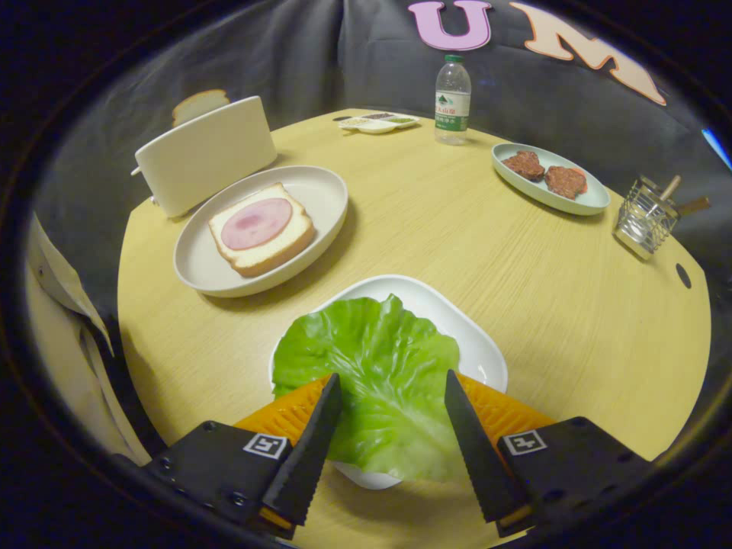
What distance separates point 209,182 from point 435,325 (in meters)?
0.398

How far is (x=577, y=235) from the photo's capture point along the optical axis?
0.222 m

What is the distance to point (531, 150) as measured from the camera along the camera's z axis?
324mm

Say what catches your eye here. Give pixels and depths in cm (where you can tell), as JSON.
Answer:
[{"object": "oval plate", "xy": [590, 200], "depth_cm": 24.7}, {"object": "wire basket", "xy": [645, 217]}, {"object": "water bottle", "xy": [452, 99]}, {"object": "white tray", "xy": [472, 339], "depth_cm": 15.6}, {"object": "round plate", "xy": [331, 190], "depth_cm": 27.7}, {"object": "small sauce tray", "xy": [378, 121], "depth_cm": 46.6}]

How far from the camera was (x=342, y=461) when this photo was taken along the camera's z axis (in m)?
0.106

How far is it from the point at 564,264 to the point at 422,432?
23.1 centimetres

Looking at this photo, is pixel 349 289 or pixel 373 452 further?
pixel 349 289

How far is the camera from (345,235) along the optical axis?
25.2 cm

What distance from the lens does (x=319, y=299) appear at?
0.204 metres

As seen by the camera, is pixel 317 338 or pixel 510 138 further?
pixel 510 138

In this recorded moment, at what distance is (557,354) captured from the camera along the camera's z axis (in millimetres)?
147

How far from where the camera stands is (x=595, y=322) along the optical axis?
0.510 ft

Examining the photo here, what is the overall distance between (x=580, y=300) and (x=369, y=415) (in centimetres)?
22.1

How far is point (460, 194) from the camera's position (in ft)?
0.942

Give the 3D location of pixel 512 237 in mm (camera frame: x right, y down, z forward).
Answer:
(155, -48, 232)

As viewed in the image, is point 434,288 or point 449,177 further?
point 449,177

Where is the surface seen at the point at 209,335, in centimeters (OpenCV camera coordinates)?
(-14.6, 6.1, 19.0)

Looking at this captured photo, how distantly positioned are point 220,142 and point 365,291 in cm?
34.9
